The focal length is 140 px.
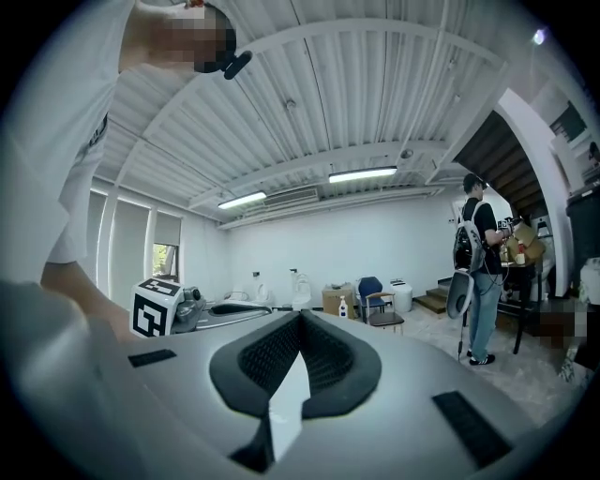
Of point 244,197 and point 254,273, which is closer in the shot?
point 244,197

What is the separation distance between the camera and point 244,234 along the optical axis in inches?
160.37

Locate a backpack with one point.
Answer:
(466,248)

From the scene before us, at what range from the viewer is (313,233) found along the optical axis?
350.6 centimetres

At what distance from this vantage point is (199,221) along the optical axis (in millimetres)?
3346

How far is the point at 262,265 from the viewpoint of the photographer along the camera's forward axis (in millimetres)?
3769

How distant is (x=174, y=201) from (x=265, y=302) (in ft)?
10.278

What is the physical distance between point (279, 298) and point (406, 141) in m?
4.056

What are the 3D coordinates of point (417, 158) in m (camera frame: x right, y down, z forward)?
(2.224, -1.540, 2.030)

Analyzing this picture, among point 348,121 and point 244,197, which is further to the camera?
point 244,197

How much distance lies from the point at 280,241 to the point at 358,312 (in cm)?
253.1

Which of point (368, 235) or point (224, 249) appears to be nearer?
point (368, 235)

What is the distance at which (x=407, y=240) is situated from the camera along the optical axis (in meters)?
2.876

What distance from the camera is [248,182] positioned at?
2308mm

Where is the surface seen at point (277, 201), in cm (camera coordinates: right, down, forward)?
(-53.9, -85.1, 305.4)

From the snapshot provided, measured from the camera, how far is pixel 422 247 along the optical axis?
2.745 m

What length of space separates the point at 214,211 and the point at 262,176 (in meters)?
2.199

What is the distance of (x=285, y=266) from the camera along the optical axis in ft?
11.751
